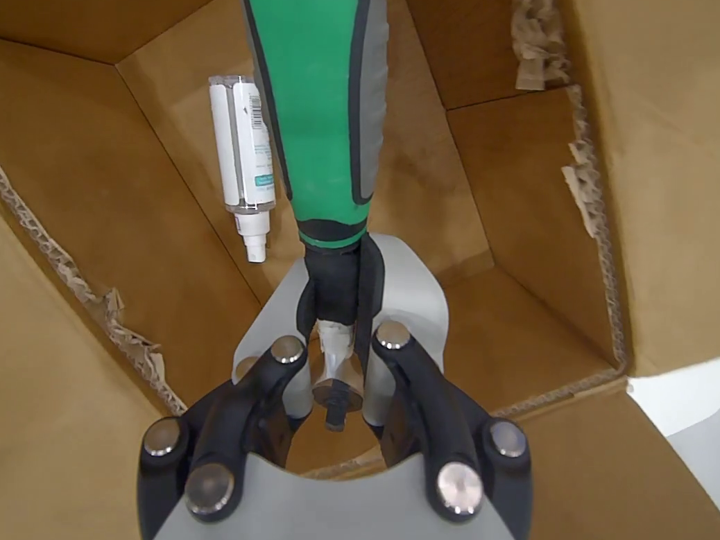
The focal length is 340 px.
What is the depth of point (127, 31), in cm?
22.0
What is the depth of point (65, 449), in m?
0.159
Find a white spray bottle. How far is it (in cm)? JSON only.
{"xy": [243, 150], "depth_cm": 24.3}
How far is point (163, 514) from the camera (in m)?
0.060
